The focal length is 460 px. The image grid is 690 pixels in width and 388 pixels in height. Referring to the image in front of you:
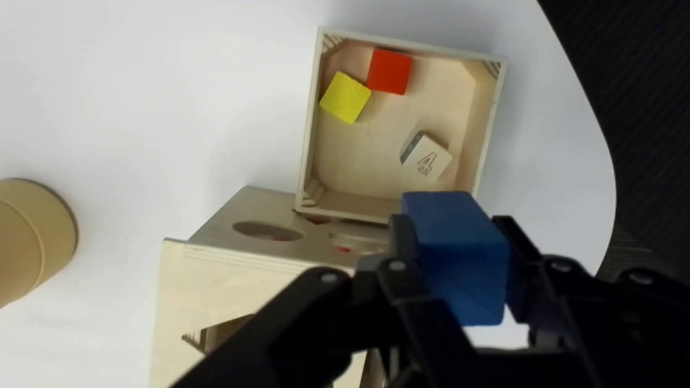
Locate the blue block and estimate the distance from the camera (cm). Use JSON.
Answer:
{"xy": [463, 255], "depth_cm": 14.2}

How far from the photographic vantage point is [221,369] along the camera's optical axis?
8.9cm

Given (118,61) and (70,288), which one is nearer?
(118,61)

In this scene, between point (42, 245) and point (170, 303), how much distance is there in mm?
153

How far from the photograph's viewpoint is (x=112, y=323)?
0.442 m

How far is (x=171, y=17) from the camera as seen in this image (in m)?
0.371

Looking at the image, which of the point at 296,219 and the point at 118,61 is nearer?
the point at 296,219

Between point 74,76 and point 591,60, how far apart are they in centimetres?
109.6

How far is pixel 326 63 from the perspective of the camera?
356mm

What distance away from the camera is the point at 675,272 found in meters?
1.217

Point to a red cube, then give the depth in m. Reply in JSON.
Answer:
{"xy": [391, 72], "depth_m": 0.347}

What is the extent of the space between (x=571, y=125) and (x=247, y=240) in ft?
0.919

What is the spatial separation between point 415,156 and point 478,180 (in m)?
0.055

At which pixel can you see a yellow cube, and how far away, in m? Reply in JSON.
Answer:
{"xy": [345, 98], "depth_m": 0.350}

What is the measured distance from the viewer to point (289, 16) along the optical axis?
36.8 centimetres

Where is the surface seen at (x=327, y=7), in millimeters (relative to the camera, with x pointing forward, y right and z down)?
(365, -13, -147)

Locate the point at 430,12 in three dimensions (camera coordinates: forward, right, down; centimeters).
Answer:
(36.3, 6.8, -14.3)

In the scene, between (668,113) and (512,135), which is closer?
(512,135)

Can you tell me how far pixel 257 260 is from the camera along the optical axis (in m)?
0.271

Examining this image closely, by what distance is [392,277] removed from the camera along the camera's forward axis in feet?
0.394
